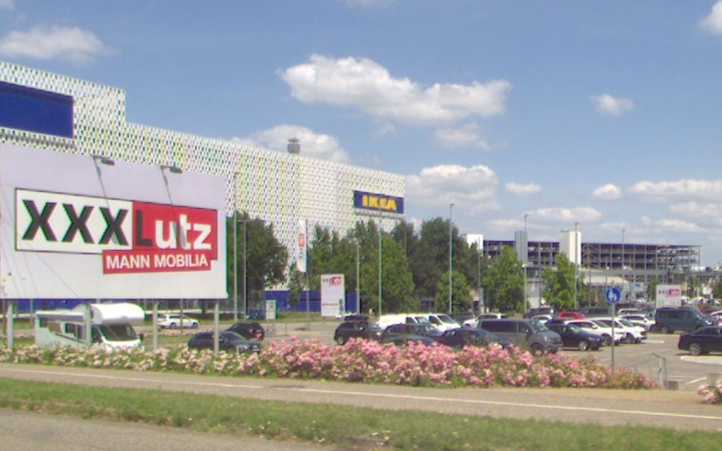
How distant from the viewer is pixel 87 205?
90.0 ft

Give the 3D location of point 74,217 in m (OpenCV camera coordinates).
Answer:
(-8.51, -0.16, 27.14)

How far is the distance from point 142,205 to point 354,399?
1745cm

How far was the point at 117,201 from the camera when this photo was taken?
2823cm

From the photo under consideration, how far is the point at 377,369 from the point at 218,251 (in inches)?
613

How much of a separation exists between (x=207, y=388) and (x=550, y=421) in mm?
7492

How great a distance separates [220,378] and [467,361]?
5.09 meters

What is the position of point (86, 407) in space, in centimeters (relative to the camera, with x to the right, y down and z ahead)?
(-404, 264, 1312)

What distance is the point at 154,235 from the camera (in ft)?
95.8

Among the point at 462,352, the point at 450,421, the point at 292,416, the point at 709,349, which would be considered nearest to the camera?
the point at 450,421

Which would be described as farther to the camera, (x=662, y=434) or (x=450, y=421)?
(x=450, y=421)

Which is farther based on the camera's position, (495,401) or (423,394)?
(423,394)

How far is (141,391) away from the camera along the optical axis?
1419 cm

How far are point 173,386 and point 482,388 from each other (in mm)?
5643

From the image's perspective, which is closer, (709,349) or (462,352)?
(462,352)

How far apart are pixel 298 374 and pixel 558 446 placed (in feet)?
31.6

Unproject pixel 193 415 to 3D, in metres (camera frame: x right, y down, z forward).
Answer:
(-2.24, 2.48, 11.70)

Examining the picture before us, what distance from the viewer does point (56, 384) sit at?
1560cm

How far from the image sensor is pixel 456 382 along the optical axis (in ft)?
51.5

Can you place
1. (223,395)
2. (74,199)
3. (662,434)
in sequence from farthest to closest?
(74,199) > (223,395) > (662,434)

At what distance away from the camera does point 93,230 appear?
2756 centimetres

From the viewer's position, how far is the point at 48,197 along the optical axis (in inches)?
1045

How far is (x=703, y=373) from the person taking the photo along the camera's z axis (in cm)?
3226
